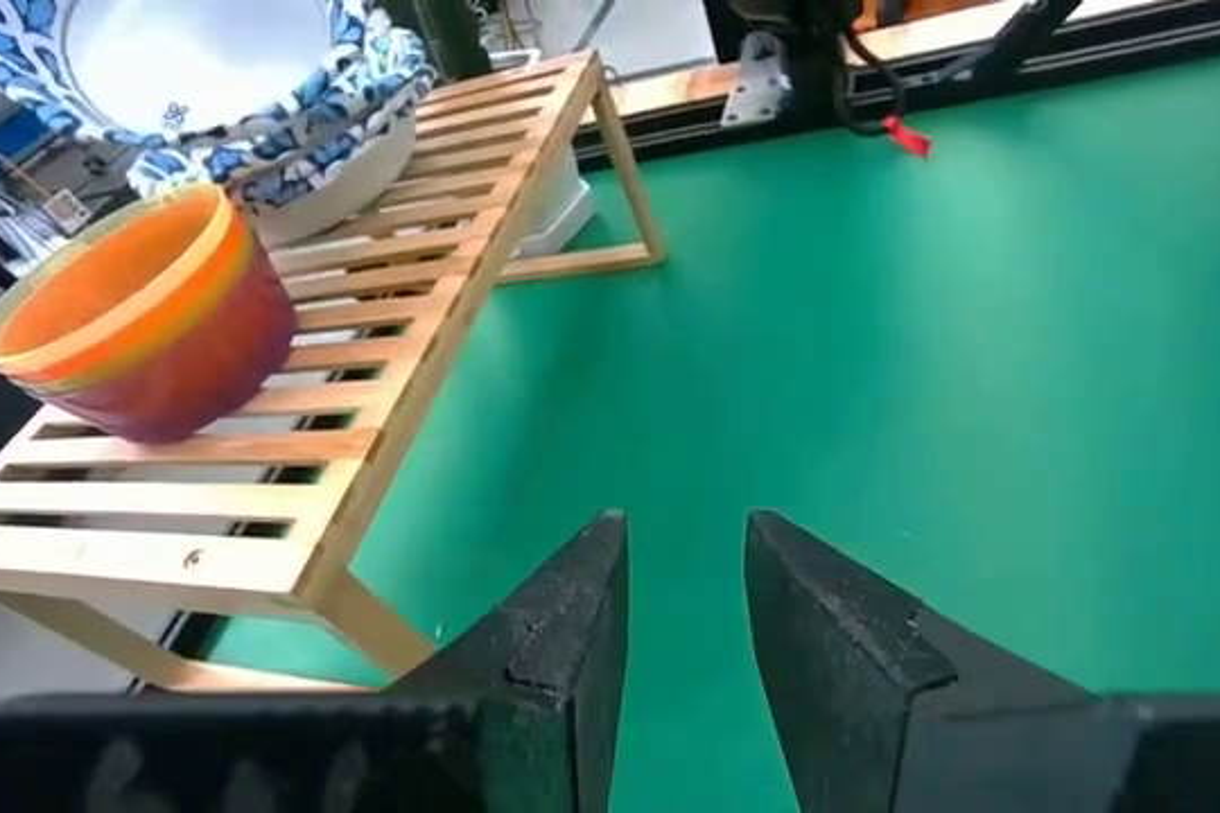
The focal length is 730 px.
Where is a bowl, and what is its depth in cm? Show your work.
Pixel: (141, 330)
Opposite edges: (50, 401), (258, 245)
Size in pixels = sqrt((258 - 50)^2 + (401 - 245)^2) = 260 px
Actual size ≈ 10.4 cm
Depth = focal length * actual size / size in pixels = 730 * 10.4 / 260 = 29.2 cm
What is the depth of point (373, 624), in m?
0.281
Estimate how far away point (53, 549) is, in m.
0.305
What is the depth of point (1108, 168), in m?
0.502
